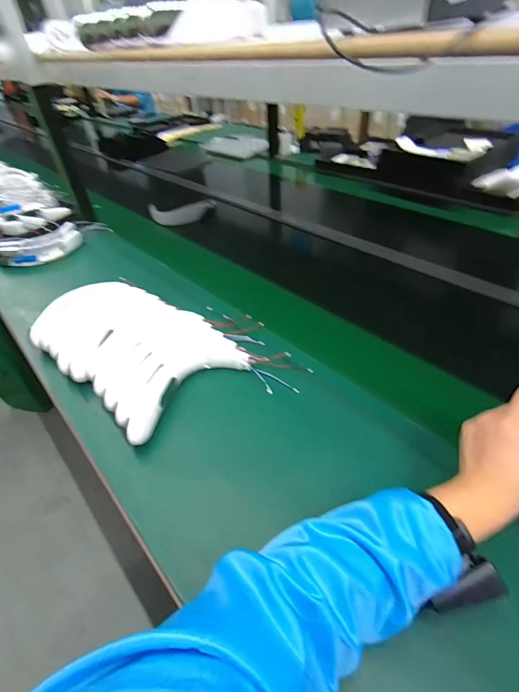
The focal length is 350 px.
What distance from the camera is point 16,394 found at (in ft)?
4.98

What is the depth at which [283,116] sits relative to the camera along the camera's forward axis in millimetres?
1657

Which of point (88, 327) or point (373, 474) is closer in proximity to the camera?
point (373, 474)

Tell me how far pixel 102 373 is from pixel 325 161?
1.31 m

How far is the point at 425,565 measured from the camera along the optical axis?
12.35 inches

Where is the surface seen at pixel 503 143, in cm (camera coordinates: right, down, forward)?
(84.1, -70.2, 122.6)

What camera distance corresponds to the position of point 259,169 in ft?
5.54

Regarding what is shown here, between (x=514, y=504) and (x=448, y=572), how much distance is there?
3.58 inches

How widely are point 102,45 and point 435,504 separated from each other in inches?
37.17

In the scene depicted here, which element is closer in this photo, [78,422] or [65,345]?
[78,422]

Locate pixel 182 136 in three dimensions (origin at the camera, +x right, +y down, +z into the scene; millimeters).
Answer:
(-473, -1291, 2107)

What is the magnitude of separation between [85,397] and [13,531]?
929 mm

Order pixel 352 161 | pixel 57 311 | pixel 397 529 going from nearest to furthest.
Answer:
pixel 397 529, pixel 57 311, pixel 352 161

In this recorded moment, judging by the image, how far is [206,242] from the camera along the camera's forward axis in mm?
1218

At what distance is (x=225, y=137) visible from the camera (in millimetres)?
1938

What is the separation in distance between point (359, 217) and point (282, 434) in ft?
7.29

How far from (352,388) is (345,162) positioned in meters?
1.20

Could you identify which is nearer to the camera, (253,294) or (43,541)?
(253,294)

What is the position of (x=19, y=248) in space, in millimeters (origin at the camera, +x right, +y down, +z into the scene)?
(-691, -282, 981)

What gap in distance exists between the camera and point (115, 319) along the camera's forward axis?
0.71 m

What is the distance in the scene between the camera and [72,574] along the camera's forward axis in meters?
1.13

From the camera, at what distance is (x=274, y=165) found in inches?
65.80

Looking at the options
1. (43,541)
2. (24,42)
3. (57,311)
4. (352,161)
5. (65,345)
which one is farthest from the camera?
(352,161)
